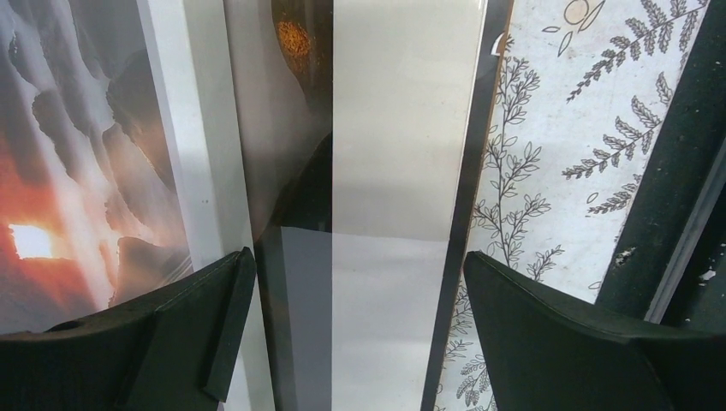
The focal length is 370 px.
**Depth order question: does point column 294, row 371 come after point column 648, row 84 going away from the camera? True or false?**
True

**What's the z-distance of point column 127, row 247 from the camera? (in centimetres)**
18.3

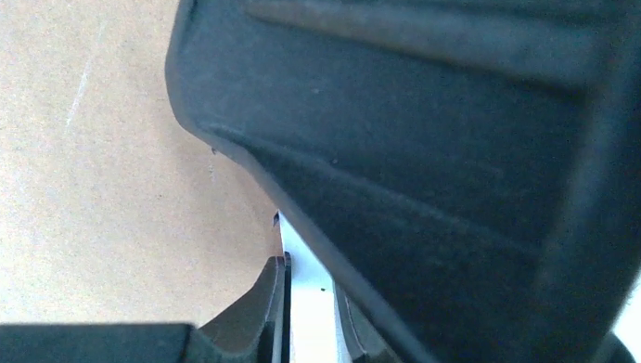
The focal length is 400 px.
**Depth order question: does point column 65, row 76 come after point column 38, row 223 going away from the camera? True or false?**
False

**What's the z-distance of point column 70, row 245 from the camera? (in centimetres)**
18.8

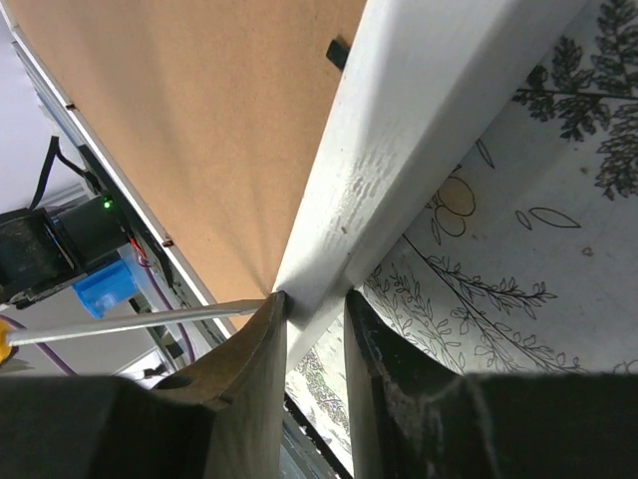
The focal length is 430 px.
**Depth order question: does point column 175, row 69 come after point column 220, row 245 going away from the camera? True or false?**
False

**What's the z-distance of point column 58, row 251 from the camera? (in centimetres)**
44.0

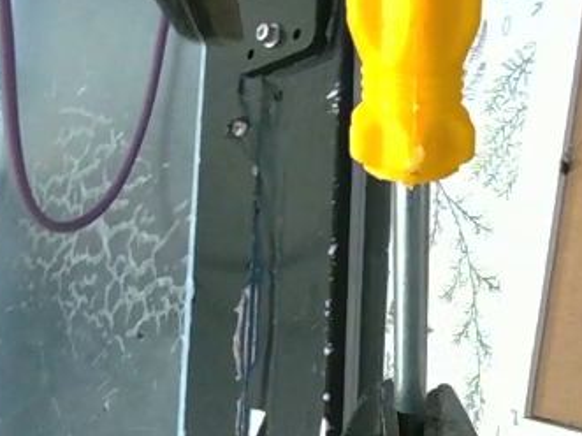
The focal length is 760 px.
**Depth order question: does point column 494, row 333 come after point column 88, row 152 going away from the camera? True or false?**
False

**What's the z-distance of point column 72, row 173 from the camera? (in centimetres)**
63.0

